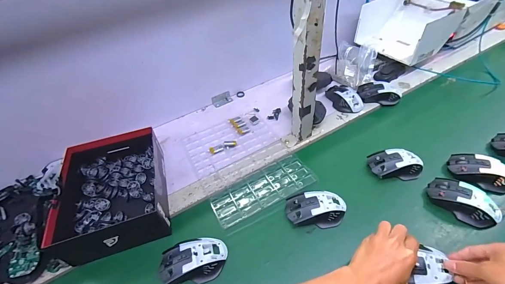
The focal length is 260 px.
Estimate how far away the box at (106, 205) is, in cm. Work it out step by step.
Opposite edges: (105, 138), (105, 257)
Real span ~ 24.9 cm
Span in the image = 257 - 138 = 119 px
Depth = focal length * real span / span in the image = 260 * 24.9 / 119 = 54.4 cm
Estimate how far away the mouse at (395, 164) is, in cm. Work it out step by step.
Opposite edges: (366, 162), (423, 166)
Real span ~ 12.5 cm
Span in the image = sqrt((423 - 366)**2 + (166 - 162)**2) = 57 px
Depth = focal length * real span / span in the image = 260 * 12.5 / 57 = 57.0 cm
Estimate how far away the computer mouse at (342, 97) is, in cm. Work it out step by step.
Opposite edges: (327, 98), (361, 98)
Real span ~ 9.5 cm
Span in the image = 361 - 327 = 34 px
Depth = focal length * real span / span in the image = 260 * 9.5 / 34 = 72.6 cm
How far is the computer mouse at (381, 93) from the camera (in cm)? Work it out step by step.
Opposite edges: (357, 89), (401, 96)
Real span ~ 12.8 cm
Span in the image = sqrt((401 - 357)**2 + (96 - 89)**2) = 45 px
Depth = focal length * real span / span in the image = 260 * 12.8 / 45 = 74.0 cm
